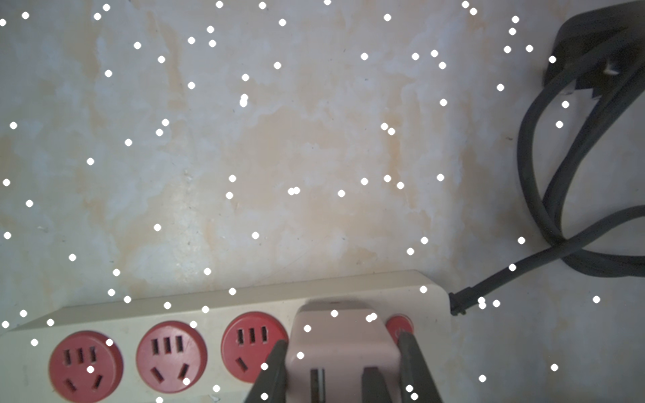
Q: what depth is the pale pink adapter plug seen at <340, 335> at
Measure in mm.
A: ~83 millimeters
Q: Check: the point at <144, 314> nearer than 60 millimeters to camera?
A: no
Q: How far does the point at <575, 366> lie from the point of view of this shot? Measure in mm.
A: ~155 millimeters
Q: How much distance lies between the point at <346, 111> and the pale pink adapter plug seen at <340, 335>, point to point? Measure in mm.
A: ~118 millimeters
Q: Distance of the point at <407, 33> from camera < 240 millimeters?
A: yes
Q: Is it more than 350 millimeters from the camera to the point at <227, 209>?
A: no
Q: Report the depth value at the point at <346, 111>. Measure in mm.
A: ~142 millimeters
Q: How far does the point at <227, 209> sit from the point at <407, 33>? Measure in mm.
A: ~152 millimeters
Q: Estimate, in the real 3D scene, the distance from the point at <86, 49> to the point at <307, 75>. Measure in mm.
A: ~134 millimeters
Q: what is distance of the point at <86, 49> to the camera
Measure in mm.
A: ~136 millimeters
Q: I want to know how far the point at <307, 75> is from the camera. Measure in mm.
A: ~140 millimeters
